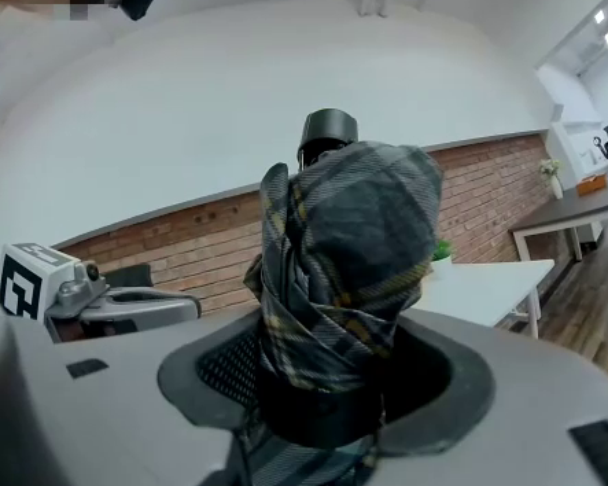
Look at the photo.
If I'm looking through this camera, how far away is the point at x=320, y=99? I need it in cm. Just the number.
96.0
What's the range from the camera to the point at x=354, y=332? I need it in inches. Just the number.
3.2
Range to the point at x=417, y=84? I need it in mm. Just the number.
1034
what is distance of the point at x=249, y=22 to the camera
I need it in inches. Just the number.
38.3
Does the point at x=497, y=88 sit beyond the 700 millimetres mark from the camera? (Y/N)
Y
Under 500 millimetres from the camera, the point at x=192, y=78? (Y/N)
N
